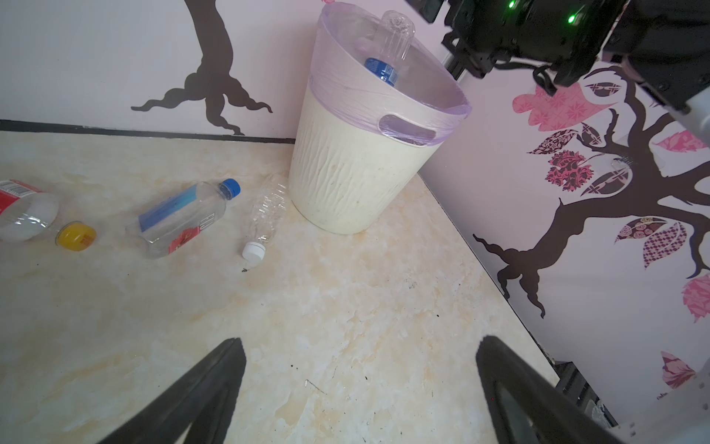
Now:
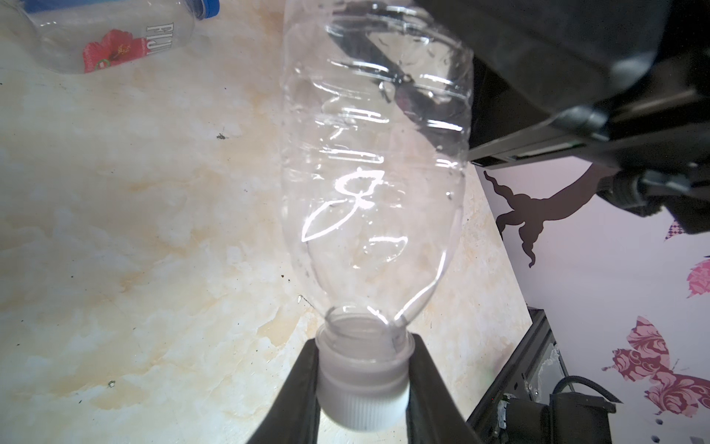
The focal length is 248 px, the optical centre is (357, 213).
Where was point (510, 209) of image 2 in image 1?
[505, 264]
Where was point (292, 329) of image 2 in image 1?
[302, 409]
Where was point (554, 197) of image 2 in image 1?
[537, 245]
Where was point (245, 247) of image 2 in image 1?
[263, 347]
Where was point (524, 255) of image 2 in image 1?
[532, 307]
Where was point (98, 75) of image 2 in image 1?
[174, 253]
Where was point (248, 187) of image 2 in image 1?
[264, 301]
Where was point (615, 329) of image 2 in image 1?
[647, 370]
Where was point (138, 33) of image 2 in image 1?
[196, 225]
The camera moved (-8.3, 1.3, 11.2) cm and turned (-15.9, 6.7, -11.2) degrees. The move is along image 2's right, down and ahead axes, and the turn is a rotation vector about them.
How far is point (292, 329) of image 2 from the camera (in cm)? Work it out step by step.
Same point in image 1: (302, 409)
Lens distortion: small, but non-square pixels can throw off triangulation
Estimated depth ≈ 25.1 cm
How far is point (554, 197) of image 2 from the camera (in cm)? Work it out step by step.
Same point in image 1: (537, 245)
Lens distortion: small
Corrected for the turn = (537, 245) rotated by (15.9, -6.7, 11.2) degrees = (492, 205)
Parallax in x = 492 - 554 = -62 px
Pixels from centre = 492 - 357 = 135 px
Depth = (focal length × move right - pixels from centre × move ahead) / parallax = (248 × (-8.3) - 135 × 11.2) / (-62) = (-2058.4 - 1512) / (-62) = -3570.4 / (-62) = 57.6 cm
